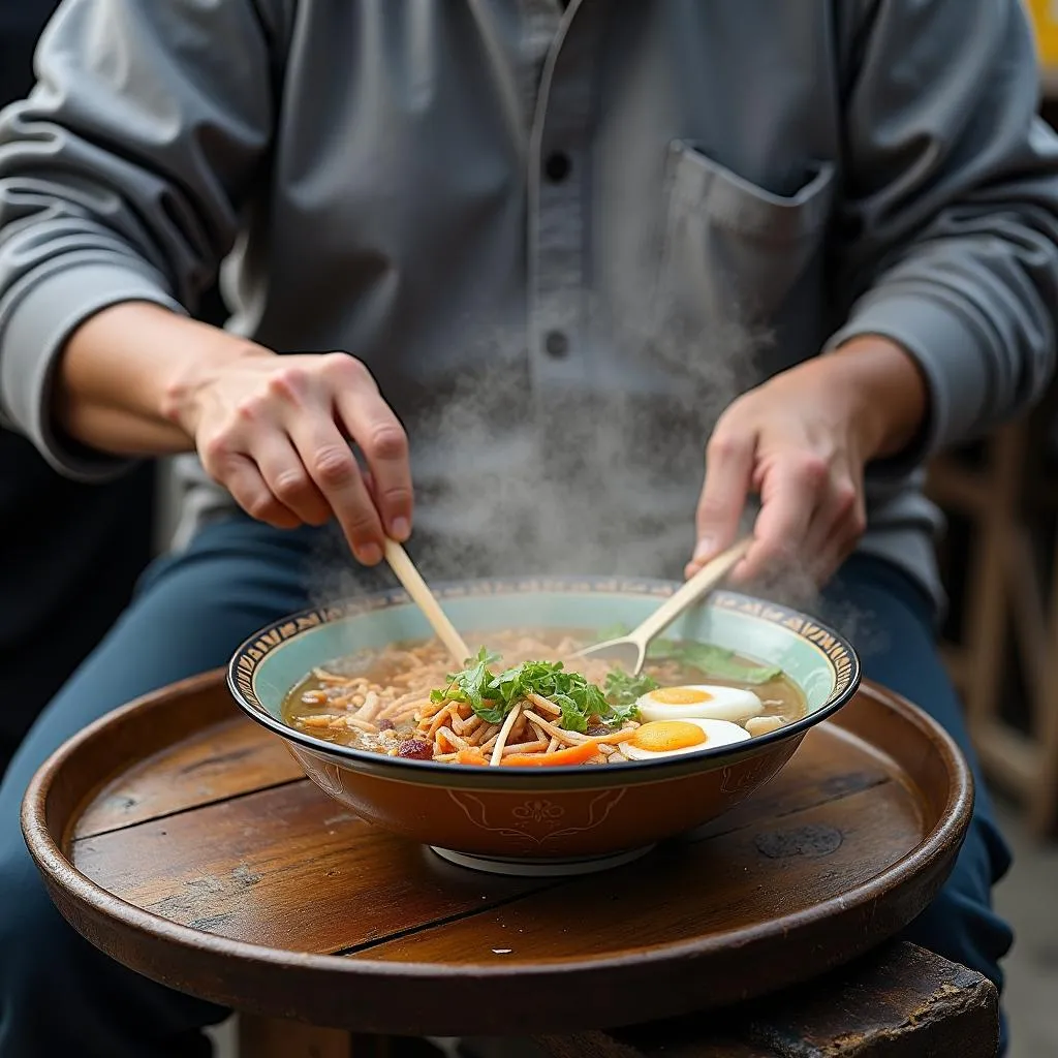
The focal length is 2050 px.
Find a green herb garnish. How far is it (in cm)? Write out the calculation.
Position in the image: (525, 682)
Edges: (432, 691), (626, 710)
Size in pixels = sqrt((626 - 432)^2 + (710 - 691)^2) = 195 px
Physical size ≈ 8.7 cm
Distance = focal length * physical size / size in pixels = 2050 * 8.7 / 195 = 91.5 cm
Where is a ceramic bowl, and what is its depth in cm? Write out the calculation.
Position in the image: (541, 795)
Edges: (254, 718), (854, 689)
Size in pixels = sqrt((854 - 254)^2 + (718 - 689)^2) = 601 px
Physical size ≈ 25.3 cm
Distance = focal length * physical size / size in pixels = 2050 * 25.3 / 601 = 86.3 cm
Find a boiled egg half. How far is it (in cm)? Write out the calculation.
Position in the image: (698, 704)
Edges: (635, 704), (761, 704)
Size in pixels = 761 - 635 = 126 px
Physical size ≈ 5.8 cm
Distance = focal length * physical size / size in pixels = 2050 * 5.8 / 126 = 94.4 cm
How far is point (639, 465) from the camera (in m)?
1.277
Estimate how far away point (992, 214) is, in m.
1.266
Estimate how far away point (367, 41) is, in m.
1.231
